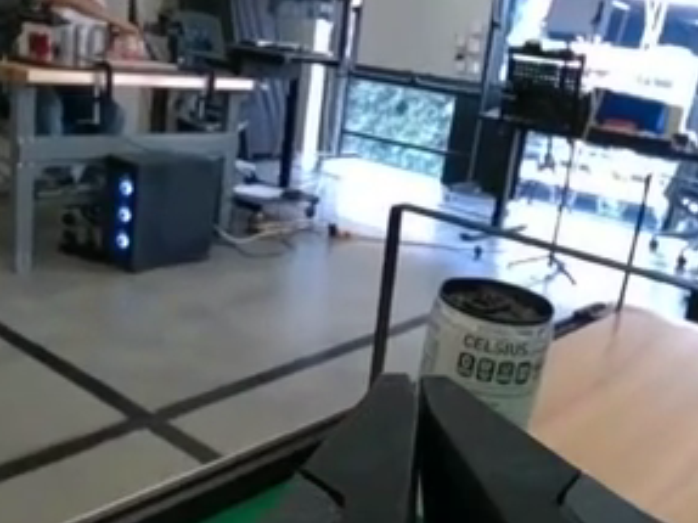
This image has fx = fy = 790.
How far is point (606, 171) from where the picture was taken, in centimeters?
Close to 393.9 centimeters.
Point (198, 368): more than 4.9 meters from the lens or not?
no
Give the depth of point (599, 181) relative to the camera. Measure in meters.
The camera is 3.964 meters from point (599, 181).
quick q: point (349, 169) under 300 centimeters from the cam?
no
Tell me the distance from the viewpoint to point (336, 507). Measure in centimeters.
Estimated at 6.7 centimeters.
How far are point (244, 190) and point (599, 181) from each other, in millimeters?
roughly 1979 millimeters
